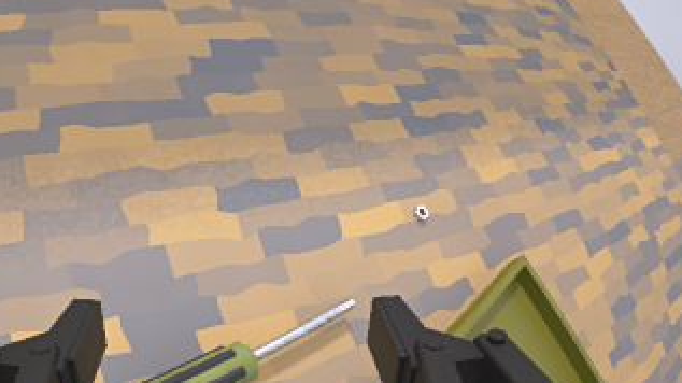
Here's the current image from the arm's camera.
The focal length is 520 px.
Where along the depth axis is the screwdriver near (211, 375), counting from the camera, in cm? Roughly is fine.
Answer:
The camera is 23 centimetres from the screwdriver near (211, 375).
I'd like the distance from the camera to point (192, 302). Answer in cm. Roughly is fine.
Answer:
27 centimetres, roughly.
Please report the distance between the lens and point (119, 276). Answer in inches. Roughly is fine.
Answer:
The depth is 10 inches.
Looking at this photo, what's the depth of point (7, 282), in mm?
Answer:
Estimated at 220 millimetres.
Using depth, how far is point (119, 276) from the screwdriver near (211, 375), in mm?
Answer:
The distance is about 74 millimetres.
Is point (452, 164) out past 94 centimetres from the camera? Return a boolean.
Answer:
false
